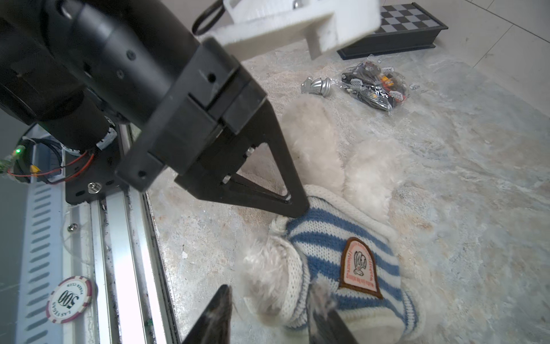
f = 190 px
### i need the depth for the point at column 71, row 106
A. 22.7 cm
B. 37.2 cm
A.

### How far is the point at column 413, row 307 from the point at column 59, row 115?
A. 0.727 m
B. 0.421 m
B.

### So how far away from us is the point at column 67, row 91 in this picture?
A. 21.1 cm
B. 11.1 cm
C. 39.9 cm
A.

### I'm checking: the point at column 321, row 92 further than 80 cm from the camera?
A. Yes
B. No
B.

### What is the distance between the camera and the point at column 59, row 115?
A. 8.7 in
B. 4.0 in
A.

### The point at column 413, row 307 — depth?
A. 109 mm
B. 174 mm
B.

